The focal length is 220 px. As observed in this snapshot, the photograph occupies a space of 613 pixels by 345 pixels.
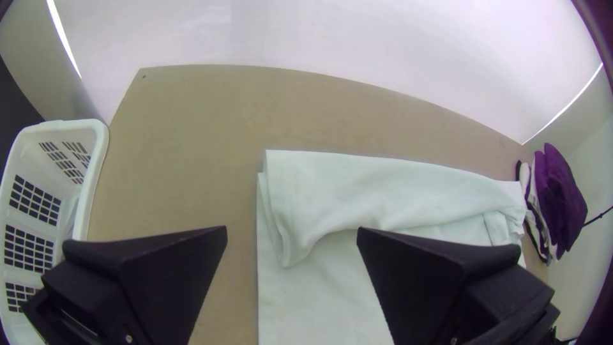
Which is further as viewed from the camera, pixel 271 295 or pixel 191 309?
pixel 271 295

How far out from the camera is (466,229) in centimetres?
27.5

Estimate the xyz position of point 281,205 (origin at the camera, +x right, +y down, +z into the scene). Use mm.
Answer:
(-9, 29, 222)

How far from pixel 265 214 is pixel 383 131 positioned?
22.4cm

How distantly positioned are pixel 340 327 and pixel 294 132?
25.0 cm

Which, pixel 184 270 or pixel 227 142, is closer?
pixel 184 270

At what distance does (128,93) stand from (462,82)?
814mm

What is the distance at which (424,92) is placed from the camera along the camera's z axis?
45.7cm

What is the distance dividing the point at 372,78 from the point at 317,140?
30.9 cm

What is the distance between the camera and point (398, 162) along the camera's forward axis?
289 millimetres

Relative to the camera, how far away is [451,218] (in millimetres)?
264

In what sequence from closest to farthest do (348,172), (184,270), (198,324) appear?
1. (184,270)
2. (198,324)
3. (348,172)

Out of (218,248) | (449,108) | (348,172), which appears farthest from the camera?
(449,108)

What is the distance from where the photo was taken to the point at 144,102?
0.907ft

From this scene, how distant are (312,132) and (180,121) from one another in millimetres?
185

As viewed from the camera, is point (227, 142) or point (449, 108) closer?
point (227, 142)

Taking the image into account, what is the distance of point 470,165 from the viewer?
0.338 metres

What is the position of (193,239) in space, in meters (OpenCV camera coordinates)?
(-0.036, 0.023, 0.074)

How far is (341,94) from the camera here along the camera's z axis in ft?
1.112

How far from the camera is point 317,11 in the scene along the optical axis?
1.162 ft

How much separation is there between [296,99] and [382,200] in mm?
189

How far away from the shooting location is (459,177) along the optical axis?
290mm

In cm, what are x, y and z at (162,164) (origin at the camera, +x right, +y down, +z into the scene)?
(-16.2, -1.5, 24.4)
